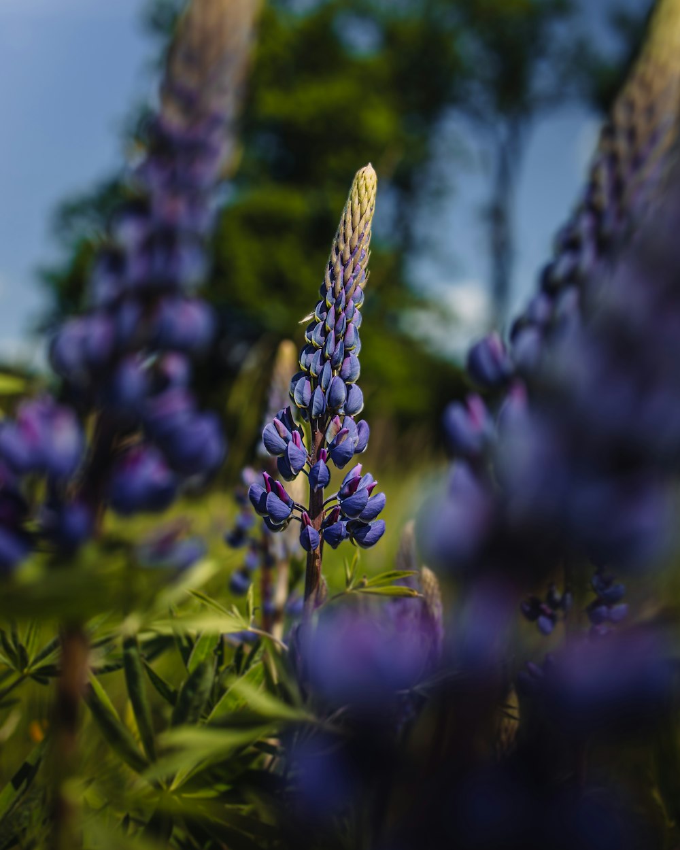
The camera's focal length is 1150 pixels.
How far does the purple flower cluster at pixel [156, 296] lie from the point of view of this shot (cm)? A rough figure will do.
46 cm
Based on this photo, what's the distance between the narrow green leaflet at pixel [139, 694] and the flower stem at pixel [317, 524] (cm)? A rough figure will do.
13 cm
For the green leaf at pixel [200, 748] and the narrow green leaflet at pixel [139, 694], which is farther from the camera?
The narrow green leaflet
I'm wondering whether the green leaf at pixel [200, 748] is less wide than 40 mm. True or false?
True
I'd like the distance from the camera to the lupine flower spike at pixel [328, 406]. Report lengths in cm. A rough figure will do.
59 cm
